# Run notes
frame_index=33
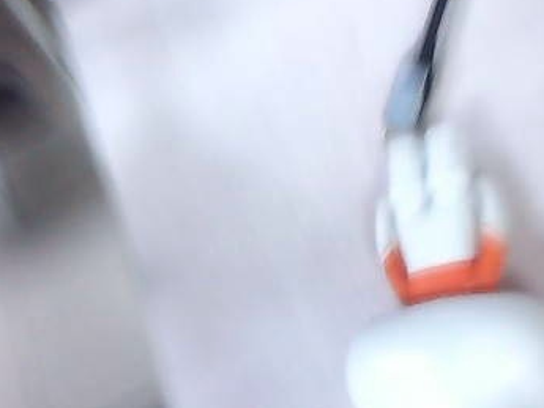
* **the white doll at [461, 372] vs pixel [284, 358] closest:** The white doll at [461, 372]
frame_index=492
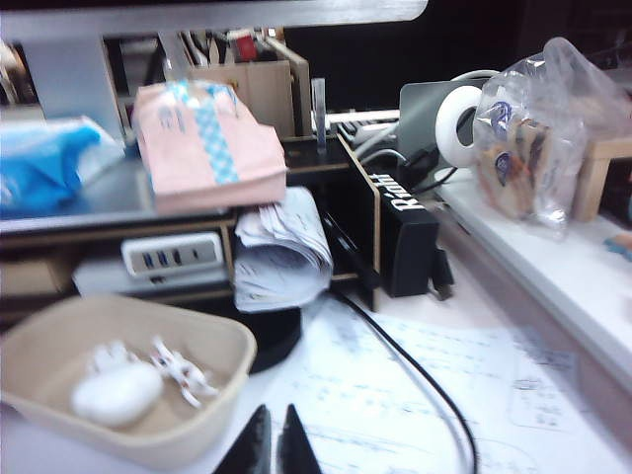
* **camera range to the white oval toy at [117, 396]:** 29.7 cm
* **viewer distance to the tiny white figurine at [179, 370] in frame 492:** 32.5 cm
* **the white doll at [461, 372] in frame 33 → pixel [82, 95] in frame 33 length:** 18.8 cm
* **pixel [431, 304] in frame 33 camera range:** 18.7 cm
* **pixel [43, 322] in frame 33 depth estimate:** 27.4 cm
